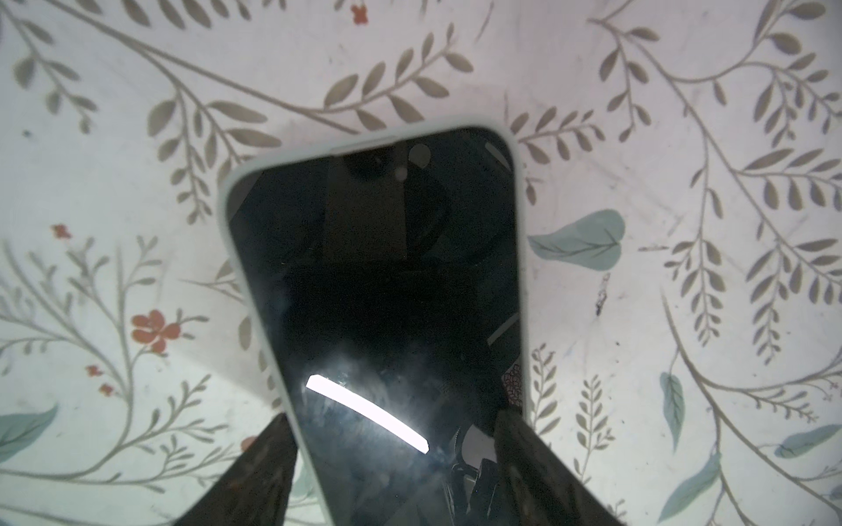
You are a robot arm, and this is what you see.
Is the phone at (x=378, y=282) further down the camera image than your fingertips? no
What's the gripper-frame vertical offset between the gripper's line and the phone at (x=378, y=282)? 0.048 meters up
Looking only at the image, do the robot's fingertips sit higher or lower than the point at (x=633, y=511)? higher
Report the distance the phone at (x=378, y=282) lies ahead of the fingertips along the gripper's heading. 0.007 meters
